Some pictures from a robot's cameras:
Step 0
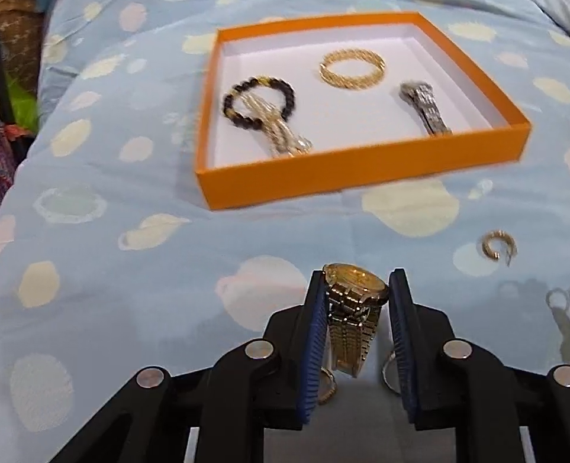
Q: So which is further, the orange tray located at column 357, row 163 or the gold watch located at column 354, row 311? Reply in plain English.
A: I think the orange tray.
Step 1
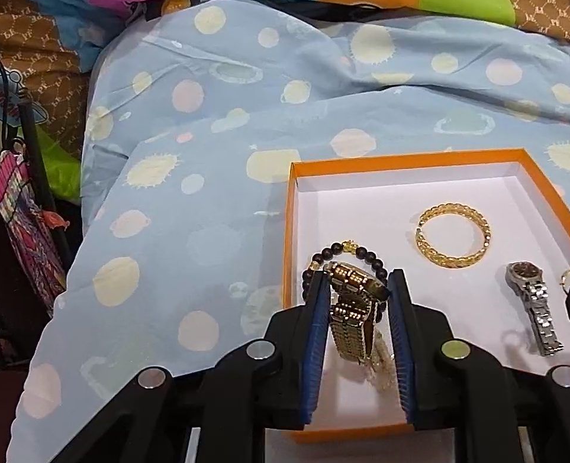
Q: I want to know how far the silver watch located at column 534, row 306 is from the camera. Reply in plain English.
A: Depth: 18.7 centimetres.
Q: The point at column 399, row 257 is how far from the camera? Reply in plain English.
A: Approximately 24.6 centimetres.
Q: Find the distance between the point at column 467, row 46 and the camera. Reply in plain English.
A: The point at column 467, row 46 sits about 36.7 centimetres away.
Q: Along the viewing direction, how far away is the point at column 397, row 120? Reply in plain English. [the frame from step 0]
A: Estimated at 24.4 centimetres.
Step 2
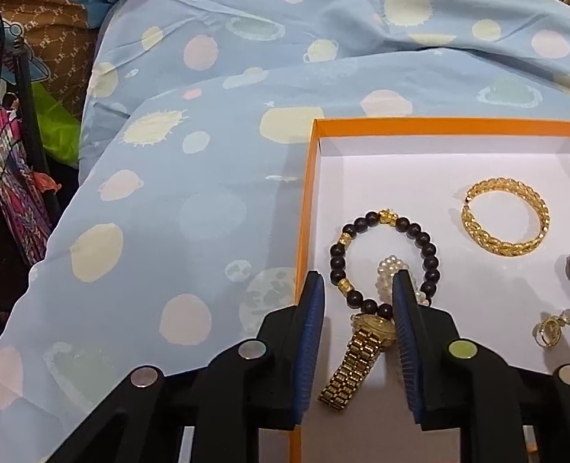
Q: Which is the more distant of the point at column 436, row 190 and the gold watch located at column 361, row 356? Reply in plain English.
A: It's the point at column 436, row 190.
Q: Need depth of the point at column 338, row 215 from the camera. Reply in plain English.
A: It's about 21.3 centimetres away.
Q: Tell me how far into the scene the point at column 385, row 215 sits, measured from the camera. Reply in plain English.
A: 20.1 centimetres from the camera.
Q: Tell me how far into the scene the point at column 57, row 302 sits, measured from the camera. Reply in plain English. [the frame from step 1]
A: Depth: 26.0 centimetres.
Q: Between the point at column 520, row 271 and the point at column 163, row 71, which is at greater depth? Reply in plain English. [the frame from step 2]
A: The point at column 163, row 71, by depth.
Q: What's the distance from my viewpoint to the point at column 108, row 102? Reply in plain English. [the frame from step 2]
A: Its depth is about 41.1 centimetres.
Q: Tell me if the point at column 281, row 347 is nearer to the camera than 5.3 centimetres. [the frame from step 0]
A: no
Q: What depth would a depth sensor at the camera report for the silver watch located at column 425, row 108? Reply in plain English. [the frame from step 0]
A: Around 23.6 centimetres.
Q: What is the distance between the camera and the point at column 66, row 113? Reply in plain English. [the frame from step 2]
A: Somewhere near 49.9 centimetres.
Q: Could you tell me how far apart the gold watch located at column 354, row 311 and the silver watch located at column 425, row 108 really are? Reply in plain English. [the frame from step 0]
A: Somewhere around 18.3 centimetres.
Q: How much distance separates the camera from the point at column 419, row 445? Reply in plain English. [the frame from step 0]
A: Its depth is about 12.2 centimetres.
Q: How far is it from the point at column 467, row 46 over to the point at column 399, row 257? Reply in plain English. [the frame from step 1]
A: It's about 31.1 centimetres.
